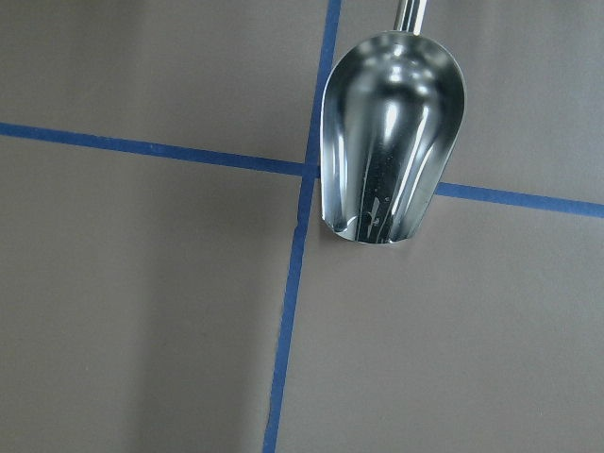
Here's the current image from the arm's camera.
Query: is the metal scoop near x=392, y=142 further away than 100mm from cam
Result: yes
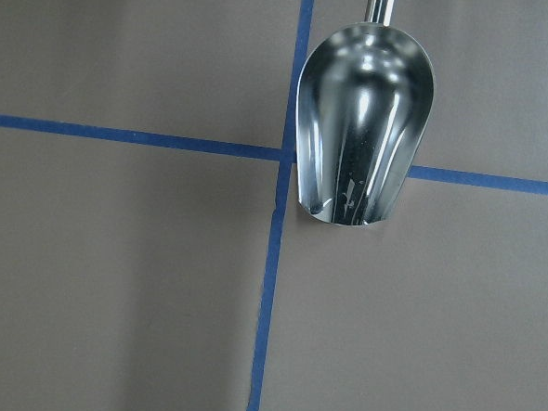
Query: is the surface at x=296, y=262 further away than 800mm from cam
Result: no
